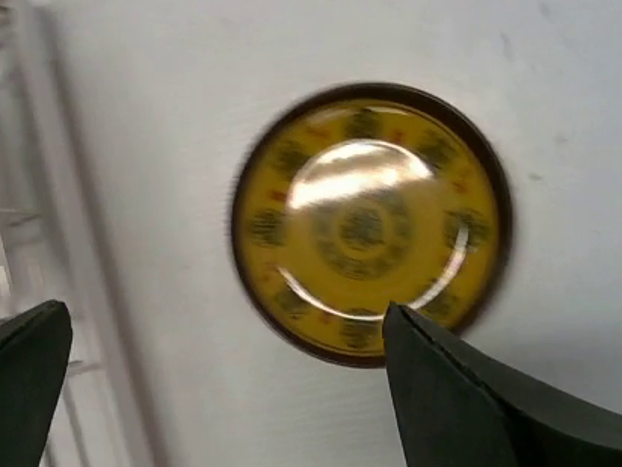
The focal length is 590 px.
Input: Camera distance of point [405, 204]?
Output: about 32.7 cm
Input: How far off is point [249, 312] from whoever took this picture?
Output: about 35.0 cm
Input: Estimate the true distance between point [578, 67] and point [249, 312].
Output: about 21.7 cm
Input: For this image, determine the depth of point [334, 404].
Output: about 33.9 cm
